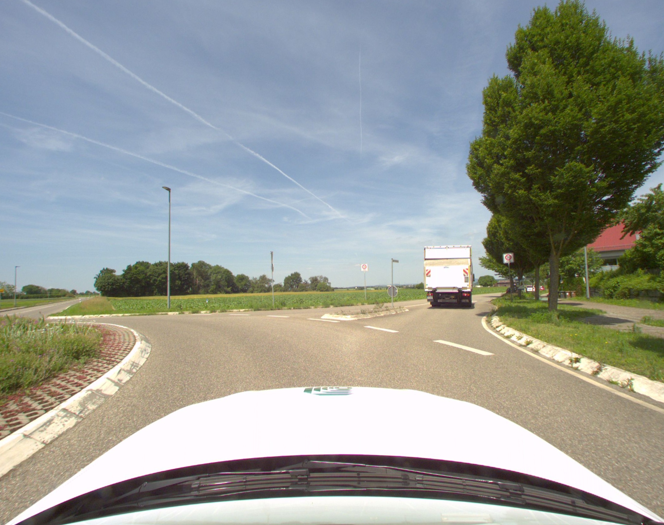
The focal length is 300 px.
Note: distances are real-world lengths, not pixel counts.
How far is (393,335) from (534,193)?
5.45 meters

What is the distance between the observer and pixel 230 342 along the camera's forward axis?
7.14 metres

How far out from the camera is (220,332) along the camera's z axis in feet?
29.0

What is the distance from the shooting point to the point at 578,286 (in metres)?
35.8

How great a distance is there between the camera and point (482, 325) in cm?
994

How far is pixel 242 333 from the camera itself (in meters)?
8.74

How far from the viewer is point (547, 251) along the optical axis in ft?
31.4

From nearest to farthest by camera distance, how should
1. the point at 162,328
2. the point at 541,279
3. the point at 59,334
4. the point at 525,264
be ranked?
1. the point at 59,334
2. the point at 162,328
3. the point at 525,264
4. the point at 541,279

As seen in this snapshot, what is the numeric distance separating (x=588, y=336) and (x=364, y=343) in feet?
15.7

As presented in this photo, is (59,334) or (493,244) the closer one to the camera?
(59,334)

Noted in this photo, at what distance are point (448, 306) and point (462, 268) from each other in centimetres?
367

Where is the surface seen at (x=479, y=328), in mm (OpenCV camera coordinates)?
(4576, 2051, 9306)

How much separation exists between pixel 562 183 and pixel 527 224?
5.73 ft

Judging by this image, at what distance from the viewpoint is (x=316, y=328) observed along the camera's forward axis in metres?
9.56

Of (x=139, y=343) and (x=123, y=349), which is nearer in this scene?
(x=123, y=349)

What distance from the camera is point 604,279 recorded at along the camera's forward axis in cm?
2384

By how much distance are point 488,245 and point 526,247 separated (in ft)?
56.5

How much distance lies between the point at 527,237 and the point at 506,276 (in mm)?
37532

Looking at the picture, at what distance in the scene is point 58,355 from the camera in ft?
15.4

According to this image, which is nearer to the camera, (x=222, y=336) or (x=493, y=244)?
(x=222, y=336)

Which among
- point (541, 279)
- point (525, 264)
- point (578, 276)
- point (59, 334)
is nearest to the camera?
point (59, 334)

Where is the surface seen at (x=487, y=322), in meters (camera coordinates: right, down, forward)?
(5.53, 2.13, 10.67)

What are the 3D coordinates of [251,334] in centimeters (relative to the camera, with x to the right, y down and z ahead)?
(-236, 208, 844)
